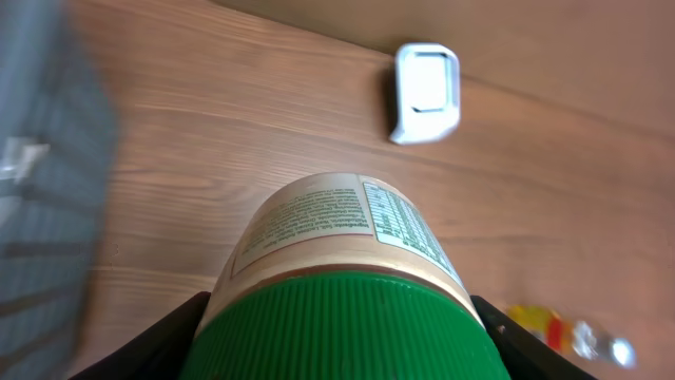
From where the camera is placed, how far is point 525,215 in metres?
0.592

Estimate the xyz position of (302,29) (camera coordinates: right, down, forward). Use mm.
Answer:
(-56, -250, 527)

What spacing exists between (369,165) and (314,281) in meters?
0.464

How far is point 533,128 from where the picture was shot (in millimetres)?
629

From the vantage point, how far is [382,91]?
0.549 meters

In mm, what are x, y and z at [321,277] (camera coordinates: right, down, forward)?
(-3, 16, 65)

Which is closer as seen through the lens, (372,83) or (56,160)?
(56,160)

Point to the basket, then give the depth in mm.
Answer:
(42, 201), 233 mm

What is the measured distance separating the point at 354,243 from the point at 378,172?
455 millimetres

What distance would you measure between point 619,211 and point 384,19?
584 millimetres

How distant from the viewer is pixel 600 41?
473 mm

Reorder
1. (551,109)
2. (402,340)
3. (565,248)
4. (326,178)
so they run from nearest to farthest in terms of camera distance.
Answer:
(402,340) < (326,178) < (565,248) < (551,109)

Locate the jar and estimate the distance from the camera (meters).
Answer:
(340, 263), 0.068 meters

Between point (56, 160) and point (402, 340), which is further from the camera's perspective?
point (56, 160)

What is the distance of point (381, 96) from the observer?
547 mm

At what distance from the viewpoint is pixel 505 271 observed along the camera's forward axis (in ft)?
1.842

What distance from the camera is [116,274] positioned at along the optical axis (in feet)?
1.324

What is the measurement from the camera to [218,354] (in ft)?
0.190

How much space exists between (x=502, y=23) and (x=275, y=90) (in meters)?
0.328
